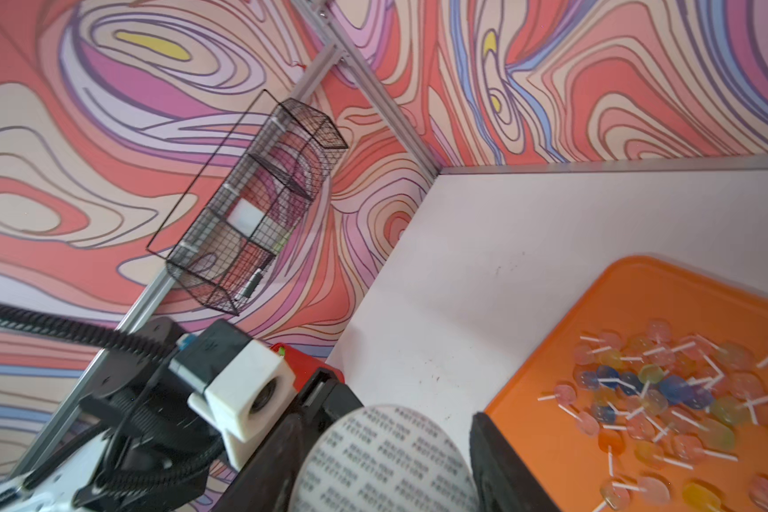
How far apart are the fingertips and the printed seal (cm)? Answer: 2.1
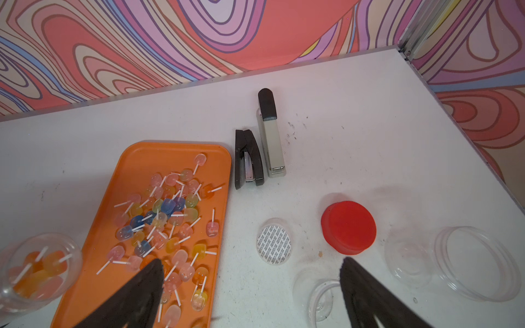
How far apart are the fingertips and the white seal disc (cm)? Answer: 20.5
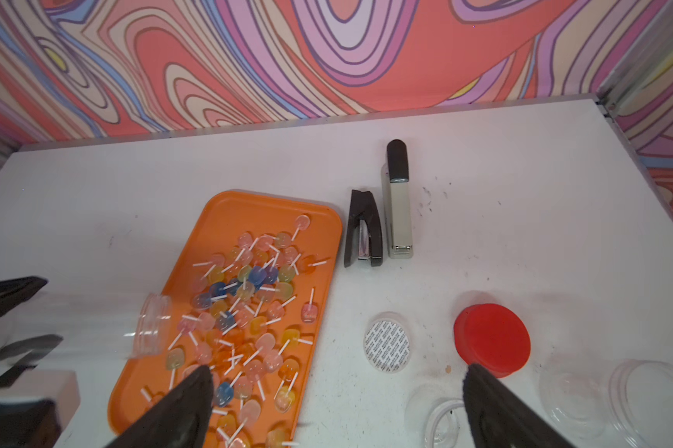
How far apart are the fingertips and the white round seal (cm)? Answer: 23.2
